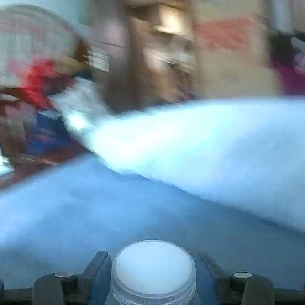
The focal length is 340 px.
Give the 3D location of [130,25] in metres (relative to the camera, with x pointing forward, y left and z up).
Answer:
(3.026, 0.199, 1.178)

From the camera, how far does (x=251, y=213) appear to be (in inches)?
25.72

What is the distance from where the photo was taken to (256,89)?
1626mm

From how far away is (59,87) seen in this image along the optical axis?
226.2cm

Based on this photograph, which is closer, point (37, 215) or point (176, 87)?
point (37, 215)

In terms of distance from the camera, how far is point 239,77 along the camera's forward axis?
1676 mm

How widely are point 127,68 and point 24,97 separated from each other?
937mm

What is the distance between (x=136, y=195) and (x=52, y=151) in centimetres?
129.5

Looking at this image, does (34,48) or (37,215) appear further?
(34,48)

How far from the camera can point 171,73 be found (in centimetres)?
300.7

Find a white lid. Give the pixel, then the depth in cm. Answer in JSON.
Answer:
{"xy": [153, 280], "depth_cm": 12.3}

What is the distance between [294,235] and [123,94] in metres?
2.212

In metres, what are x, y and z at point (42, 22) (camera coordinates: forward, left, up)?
(2.354, 0.822, 0.991)

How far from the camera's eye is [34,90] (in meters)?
2.187

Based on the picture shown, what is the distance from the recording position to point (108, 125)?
1281 mm

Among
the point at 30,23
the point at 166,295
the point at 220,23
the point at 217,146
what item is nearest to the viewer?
the point at 166,295

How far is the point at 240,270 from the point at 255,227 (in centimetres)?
13.9

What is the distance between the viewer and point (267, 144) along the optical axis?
2.087 ft
